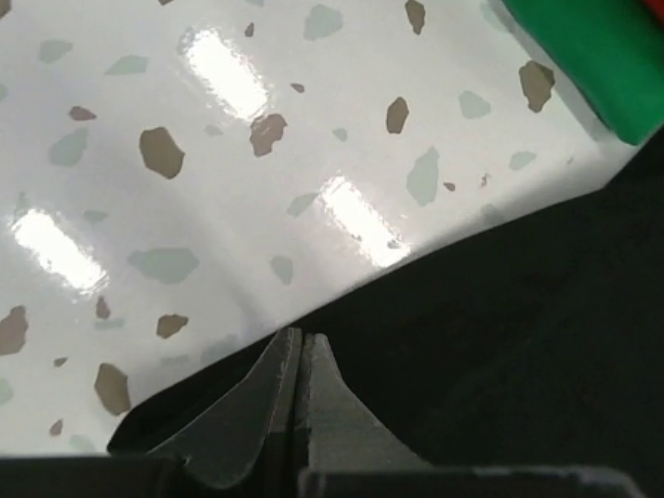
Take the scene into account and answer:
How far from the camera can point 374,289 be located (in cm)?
22.8

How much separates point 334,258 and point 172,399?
0.08m

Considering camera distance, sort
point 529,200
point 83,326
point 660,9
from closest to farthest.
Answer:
point 660,9, point 83,326, point 529,200

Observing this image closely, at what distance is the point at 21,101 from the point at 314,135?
104mm

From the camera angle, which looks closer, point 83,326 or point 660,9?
point 660,9

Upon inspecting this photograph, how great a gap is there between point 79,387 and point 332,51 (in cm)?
15.8

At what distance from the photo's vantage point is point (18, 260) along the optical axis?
0.21 m

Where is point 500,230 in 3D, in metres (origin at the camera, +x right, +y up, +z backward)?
(0.067, 0.007, -0.229)

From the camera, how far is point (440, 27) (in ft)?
0.72

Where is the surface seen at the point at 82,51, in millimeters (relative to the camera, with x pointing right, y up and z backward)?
(-88, 69, -201)

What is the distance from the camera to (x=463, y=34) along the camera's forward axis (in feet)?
0.72

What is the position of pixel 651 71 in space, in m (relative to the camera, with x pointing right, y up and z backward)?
(0.115, 0.064, -0.206)

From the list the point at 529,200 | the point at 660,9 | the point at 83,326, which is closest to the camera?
the point at 660,9

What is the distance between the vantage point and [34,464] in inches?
1.33

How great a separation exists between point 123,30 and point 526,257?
0.17m

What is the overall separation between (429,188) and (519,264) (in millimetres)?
47

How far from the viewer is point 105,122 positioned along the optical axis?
206mm

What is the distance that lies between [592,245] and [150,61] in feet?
0.60

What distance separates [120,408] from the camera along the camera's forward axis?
0.22 m

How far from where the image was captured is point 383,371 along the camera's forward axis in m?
0.23

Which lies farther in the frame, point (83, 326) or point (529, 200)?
point (529, 200)

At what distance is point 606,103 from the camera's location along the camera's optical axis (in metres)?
0.21
